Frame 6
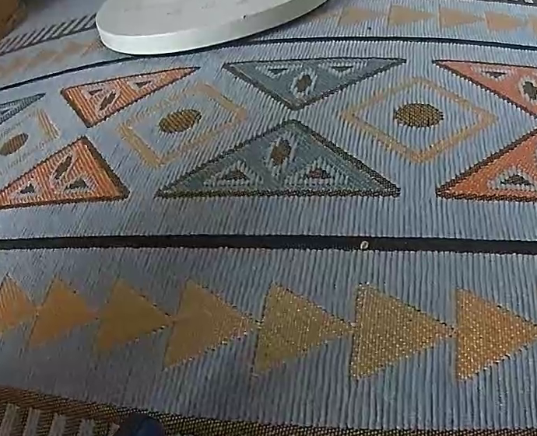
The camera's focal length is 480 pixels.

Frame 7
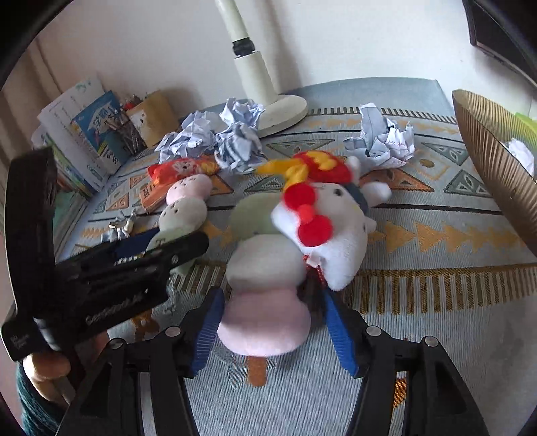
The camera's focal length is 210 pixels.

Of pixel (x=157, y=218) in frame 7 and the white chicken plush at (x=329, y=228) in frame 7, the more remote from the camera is pixel (x=157, y=218) in frame 7.
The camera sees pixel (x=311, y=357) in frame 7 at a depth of 4 in.
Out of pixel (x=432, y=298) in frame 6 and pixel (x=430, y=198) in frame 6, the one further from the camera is pixel (x=430, y=198) in frame 6.
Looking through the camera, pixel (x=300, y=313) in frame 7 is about 4 in away.
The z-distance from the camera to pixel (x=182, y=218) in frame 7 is 6 in.
